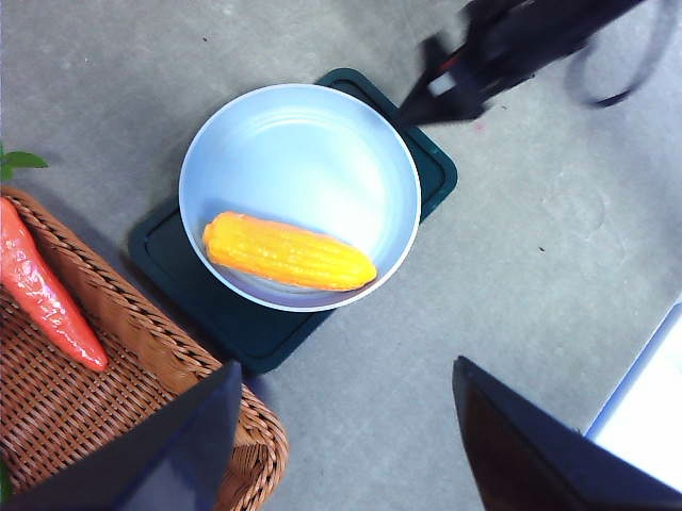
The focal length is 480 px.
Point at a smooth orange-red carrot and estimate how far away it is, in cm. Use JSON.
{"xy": [42, 298], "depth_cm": 33.7}
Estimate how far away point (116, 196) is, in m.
0.415
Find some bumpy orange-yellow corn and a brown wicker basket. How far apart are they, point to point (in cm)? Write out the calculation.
Bumpy orange-yellow corn: pixel (289, 251), depth ≈ 38.3 cm
Brown wicker basket: pixel (75, 415), depth ≈ 35.5 cm
Offset in the image plane ≈ 19.4 cm
Depth offset = 38.3 - 35.5 = 2.8 cm
Total distance = sqrt(offset in the image plane^2 + depth offset^2) = sqrt(19.4^2 + 2.8^2) = 19.6 cm
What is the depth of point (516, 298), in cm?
44.5
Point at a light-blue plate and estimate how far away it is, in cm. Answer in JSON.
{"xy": [309, 148], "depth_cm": 44.9}
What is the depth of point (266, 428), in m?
0.326
